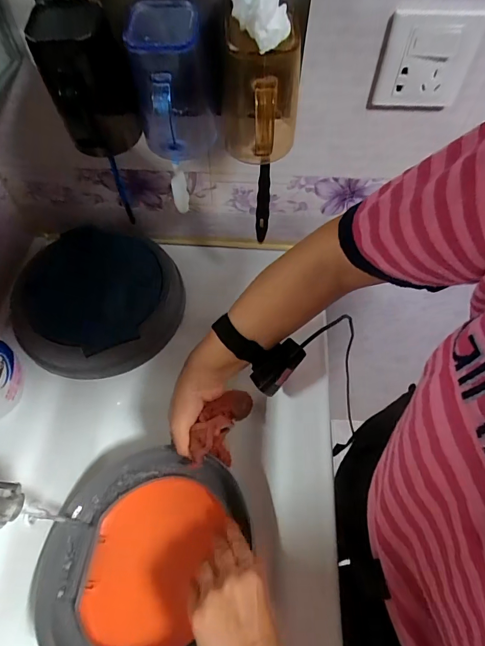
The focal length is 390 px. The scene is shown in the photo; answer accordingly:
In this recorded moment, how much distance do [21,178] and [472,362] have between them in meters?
0.62

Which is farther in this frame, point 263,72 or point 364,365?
point 364,365

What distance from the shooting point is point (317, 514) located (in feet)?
1.39

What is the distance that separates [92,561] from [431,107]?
657mm

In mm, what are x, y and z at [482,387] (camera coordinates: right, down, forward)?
(141, 38, 233)

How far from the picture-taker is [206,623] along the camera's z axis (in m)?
0.33

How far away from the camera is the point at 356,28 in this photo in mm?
384

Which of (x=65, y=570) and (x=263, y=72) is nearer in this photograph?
(x=263, y=72)

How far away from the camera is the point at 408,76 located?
41.6cm

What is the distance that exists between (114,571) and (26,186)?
0.54 metres

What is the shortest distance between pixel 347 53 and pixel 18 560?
2.326ft

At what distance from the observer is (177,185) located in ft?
1.45

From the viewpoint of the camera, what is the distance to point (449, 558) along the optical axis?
253mm

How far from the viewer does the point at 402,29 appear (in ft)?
1.24

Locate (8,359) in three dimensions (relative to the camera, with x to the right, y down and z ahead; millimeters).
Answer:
(-277, 42, 462)

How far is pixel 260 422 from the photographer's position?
54.6 cm

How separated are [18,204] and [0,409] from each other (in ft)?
1.05

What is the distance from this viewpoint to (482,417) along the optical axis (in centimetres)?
23.1

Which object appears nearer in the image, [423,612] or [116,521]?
[423,612]

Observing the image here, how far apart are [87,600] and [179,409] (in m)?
0.23

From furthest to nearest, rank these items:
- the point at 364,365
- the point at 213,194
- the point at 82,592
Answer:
the point at 364,365, the point at 213,194, the point at 82,592

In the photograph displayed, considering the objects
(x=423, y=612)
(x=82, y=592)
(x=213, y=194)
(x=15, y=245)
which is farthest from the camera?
(x=15, y=245)

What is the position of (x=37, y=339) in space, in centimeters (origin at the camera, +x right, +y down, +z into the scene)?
(-26.4, 2.1, 50.3)
